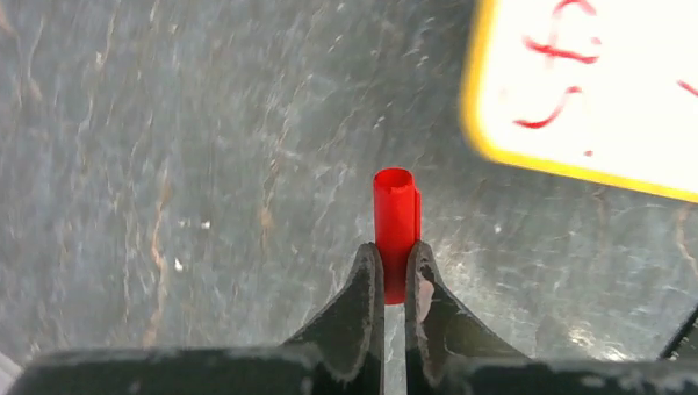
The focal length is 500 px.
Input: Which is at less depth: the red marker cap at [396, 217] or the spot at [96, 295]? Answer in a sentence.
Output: Of the red marker cap at [396, 217] and the spot at [96, 295], the one in front from the camera's view is the red marker cap at [396, 217].
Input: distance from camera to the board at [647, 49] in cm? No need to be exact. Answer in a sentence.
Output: Relative to the camera, the board at [647, 49] sits at a depth of 24 centimetres.
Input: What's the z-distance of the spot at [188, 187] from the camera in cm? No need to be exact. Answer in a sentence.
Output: From where the picture was taken, the spot at [188, 187] is about 47 centimetres away.
